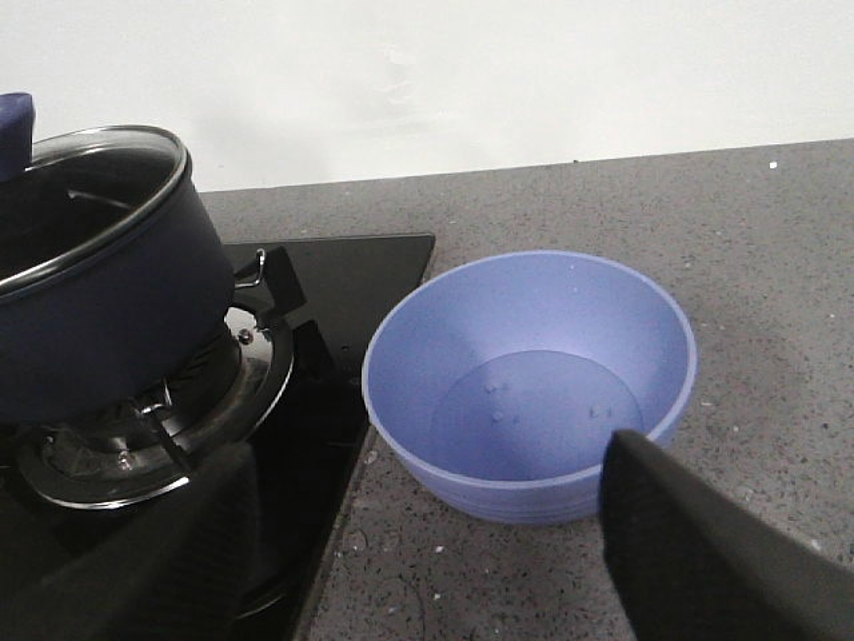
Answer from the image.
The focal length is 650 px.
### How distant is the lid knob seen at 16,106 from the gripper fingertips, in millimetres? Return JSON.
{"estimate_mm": 308}

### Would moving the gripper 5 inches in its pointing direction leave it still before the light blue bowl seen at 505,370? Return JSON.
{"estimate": true}

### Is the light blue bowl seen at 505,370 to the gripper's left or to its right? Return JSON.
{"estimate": "right"}

